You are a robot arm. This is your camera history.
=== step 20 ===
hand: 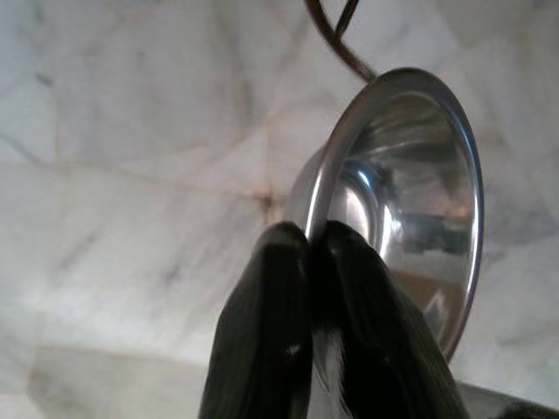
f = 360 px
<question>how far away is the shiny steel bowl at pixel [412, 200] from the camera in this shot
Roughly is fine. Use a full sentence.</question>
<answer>The camera is separated from the shiny steel bowl at pixel [412, 200] by 18 cm.</answer>
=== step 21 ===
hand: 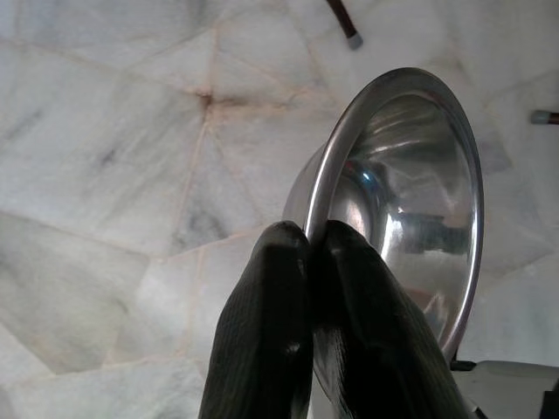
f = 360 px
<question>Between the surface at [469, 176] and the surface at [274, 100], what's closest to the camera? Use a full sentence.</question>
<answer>Out of the surface at [469, 176] and the surface at [274, 100], closest to the camera is the surface at [469, 176].</answer>
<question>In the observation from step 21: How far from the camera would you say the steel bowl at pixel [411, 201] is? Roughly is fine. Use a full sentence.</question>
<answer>The image puts the steel bowl at pixel [411, 201] at a depth of 18 cm.</answer>
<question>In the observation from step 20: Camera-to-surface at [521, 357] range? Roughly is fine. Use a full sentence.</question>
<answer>The z-distance from the camera to the surface at [521, 357] is 74 cm.</answer>
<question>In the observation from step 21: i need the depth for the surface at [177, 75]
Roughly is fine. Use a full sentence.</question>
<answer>The surface at [177, 75] sits 68 cm from the camera.</answer>
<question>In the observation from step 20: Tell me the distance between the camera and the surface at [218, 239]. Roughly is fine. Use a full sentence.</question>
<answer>Relative to the camera, the surface at [218, 239] sits at a depth of 65 cm.</answer>
